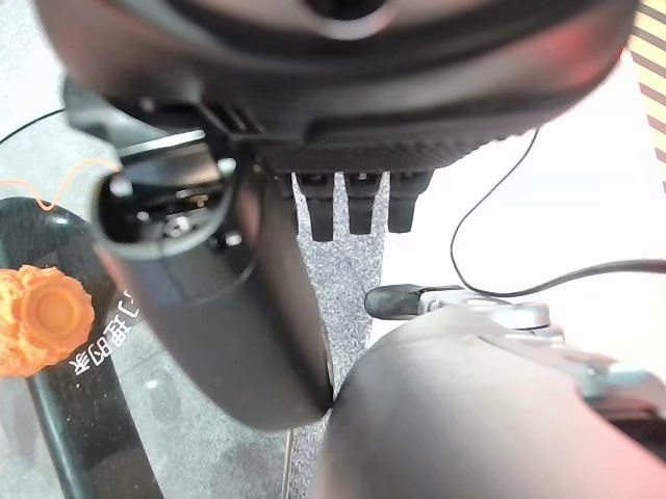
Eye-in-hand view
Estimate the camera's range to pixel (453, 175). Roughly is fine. Roughly 21 in
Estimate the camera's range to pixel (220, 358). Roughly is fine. Roughly 2 in
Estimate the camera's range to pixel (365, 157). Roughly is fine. Roughly 3 in
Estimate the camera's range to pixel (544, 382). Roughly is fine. Roughly 3 in
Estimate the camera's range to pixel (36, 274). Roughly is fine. Roughly 11 in
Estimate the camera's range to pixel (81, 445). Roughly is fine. Roughly 12 in
